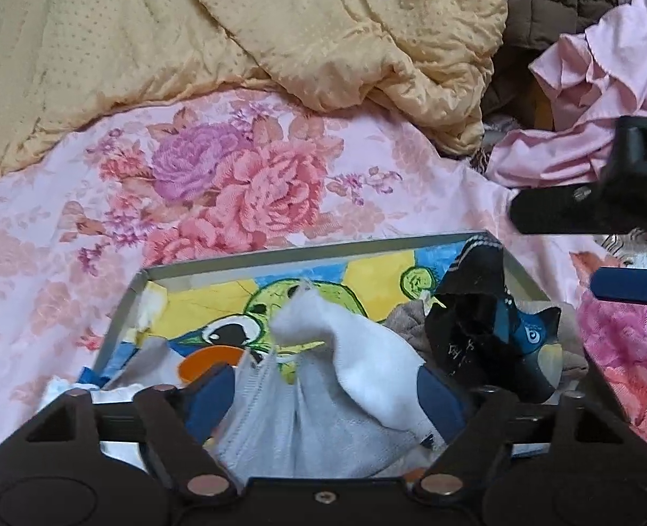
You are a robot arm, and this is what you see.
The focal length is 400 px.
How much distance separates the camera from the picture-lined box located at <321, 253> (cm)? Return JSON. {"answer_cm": 39.1}
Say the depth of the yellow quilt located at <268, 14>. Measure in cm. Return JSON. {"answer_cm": 56.9}
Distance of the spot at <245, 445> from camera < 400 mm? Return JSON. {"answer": true}
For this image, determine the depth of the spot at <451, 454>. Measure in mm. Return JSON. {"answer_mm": 67}
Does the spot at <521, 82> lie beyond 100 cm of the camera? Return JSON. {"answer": false}
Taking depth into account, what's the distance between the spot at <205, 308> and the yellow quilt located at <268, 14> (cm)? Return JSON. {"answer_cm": 50.4}
